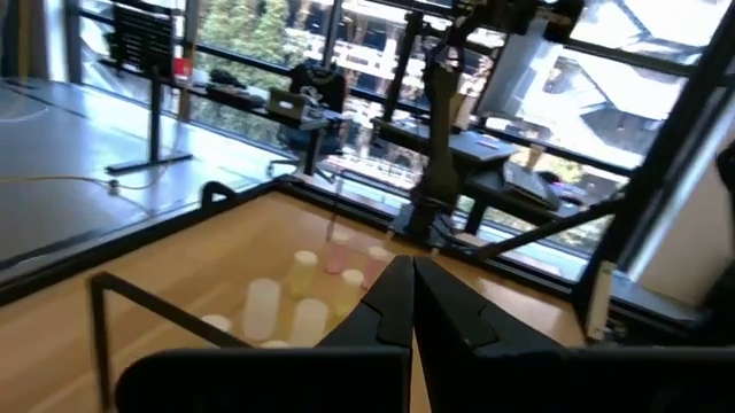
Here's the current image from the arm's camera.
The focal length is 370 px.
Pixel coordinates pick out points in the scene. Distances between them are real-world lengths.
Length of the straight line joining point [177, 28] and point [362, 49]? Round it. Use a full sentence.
Measured point to point, point [177, 28] and point [362, 49] are 1.5 m apart.
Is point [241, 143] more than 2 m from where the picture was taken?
Yes.
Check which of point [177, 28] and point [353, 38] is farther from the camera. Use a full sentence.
Between point [177, 28] and point [353, 38], the greater distance from the camera belongs to point [353, 38].
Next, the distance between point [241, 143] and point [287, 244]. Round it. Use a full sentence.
Measured in 3D, the distance from point [241, 143] to point [287, 244] is 3.1 m.
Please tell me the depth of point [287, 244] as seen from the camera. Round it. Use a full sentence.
Seen from the camera, point [287, 244] lies at a depth of 0.7 m.
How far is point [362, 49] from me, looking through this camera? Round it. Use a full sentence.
Point [362, 49] appears at a camera distance of 3.1 m.
